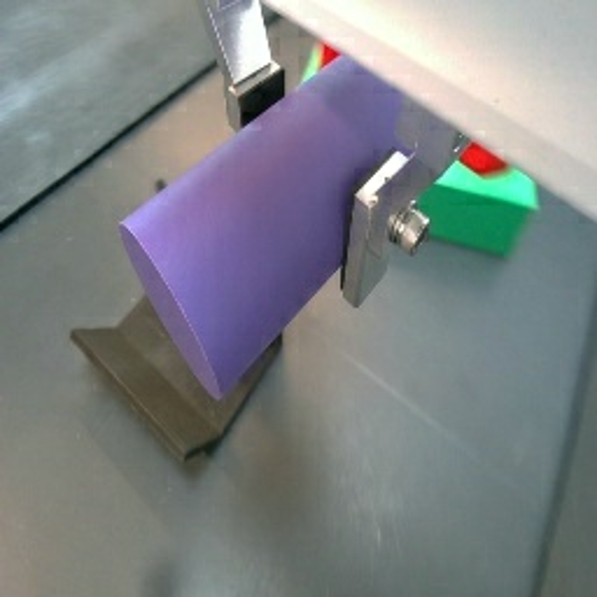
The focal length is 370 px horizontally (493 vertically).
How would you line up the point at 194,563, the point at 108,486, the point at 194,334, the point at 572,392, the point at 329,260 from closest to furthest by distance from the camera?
the point at 194,334
the point at 329,260
the point at 194,563
the point at 108,486
the point at 572,392

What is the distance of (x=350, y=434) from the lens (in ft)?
0.886

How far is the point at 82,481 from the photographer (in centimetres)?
25.5

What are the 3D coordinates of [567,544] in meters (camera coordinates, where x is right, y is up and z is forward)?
(0.171, -0.115, 0.224)

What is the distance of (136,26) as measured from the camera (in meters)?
0.447

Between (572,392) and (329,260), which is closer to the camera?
(329,260)

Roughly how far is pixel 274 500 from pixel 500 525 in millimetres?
152

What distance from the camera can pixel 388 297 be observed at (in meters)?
0.327

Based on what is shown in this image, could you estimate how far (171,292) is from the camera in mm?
102

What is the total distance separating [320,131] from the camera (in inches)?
4.95

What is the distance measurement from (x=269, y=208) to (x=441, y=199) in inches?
10.41

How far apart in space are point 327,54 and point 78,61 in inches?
11.06

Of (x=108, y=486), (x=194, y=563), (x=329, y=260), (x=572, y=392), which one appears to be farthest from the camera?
(x=572, y=392)

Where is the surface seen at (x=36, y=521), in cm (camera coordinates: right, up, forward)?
(-17.2, -11.3, 24.3)

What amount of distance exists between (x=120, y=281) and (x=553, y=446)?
371mm

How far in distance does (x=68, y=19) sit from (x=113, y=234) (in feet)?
0.673

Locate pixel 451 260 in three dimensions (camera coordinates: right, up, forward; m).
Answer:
(0.153, 0.028, 0.347)

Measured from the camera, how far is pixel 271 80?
14.8cm

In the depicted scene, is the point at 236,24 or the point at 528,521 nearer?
the point at 236,24

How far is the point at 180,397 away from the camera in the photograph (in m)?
0.273

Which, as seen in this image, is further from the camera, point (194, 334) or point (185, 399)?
point (185, 399)

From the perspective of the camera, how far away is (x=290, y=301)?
0.406 feet

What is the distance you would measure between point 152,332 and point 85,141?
21.8cm
